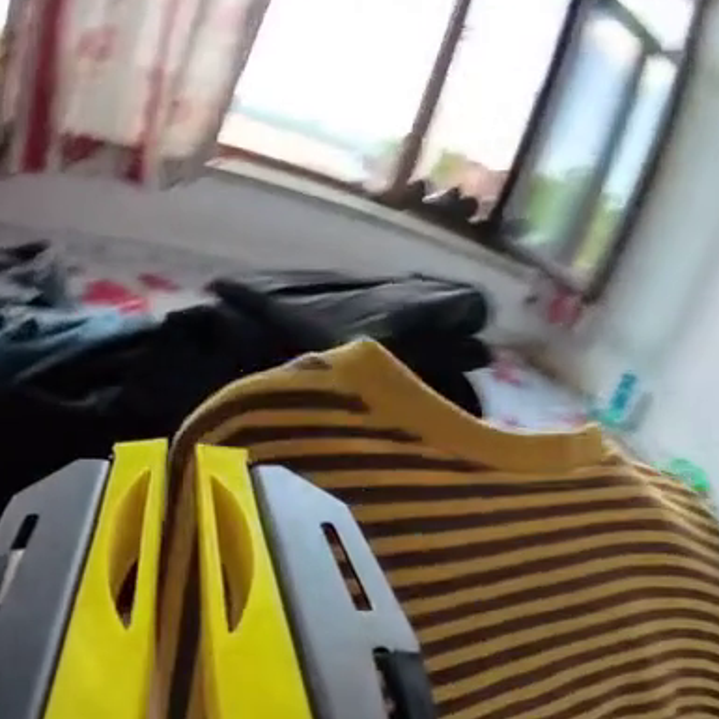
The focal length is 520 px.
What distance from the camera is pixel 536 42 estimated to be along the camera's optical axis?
2306 mm

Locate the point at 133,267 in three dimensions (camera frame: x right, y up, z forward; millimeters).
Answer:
(-703, 312, 1570)

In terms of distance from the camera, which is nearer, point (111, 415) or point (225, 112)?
point (111, 415)

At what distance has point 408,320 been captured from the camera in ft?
1.908

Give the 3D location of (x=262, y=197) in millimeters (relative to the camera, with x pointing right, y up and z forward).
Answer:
(-307, 559, 1754)

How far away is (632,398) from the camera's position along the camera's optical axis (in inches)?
90.74

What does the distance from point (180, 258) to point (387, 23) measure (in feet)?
4.183

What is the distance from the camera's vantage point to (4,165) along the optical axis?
1.249m

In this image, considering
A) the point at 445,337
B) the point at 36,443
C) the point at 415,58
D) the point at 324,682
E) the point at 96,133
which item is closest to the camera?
the point at 324,682

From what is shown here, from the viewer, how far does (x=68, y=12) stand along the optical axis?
1.177m

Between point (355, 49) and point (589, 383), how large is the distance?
1.772 metres

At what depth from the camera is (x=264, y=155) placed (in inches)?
73.91

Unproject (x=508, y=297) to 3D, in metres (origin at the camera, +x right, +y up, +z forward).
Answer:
(0.715, 0.298, 2.534)

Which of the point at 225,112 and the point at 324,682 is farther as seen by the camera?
the point at 225,112

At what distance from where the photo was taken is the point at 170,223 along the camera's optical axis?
1.643 metres

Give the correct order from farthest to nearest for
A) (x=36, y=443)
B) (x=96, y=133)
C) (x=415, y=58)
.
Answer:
1. (x=415, y=58)
2. (x=96, y=133)
3. (x=36, y=443)

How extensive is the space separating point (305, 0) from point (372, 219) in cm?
85.5

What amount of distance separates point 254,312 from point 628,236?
2380 mm

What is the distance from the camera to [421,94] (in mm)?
2167

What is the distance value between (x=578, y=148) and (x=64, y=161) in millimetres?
2283

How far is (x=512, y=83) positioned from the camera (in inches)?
92.54

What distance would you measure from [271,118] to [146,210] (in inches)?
24.98

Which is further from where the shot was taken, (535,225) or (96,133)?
(535,225)
